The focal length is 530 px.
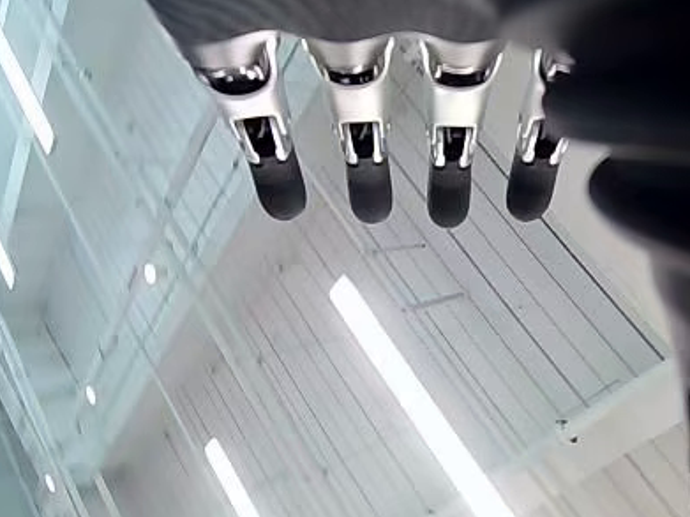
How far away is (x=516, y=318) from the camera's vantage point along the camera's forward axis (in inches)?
93.76

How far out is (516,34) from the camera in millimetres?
52

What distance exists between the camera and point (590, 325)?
2194mm

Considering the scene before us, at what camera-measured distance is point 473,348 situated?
249.1 centimetres

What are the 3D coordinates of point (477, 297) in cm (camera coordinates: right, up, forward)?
(63.4, -18.2, 248.1)

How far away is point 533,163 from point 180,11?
0.404ft

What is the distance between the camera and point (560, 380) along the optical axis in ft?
7.468

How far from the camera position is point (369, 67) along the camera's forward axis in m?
0.112

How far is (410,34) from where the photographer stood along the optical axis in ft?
0.231

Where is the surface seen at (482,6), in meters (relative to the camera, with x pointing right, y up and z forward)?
(0.014, 0.025, 0.054)

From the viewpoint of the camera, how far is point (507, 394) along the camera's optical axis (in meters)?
2.405

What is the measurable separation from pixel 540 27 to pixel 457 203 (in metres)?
0.156

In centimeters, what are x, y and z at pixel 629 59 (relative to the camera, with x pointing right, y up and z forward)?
(2.5, 1.8, 4.5)

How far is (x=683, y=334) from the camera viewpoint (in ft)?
0.196
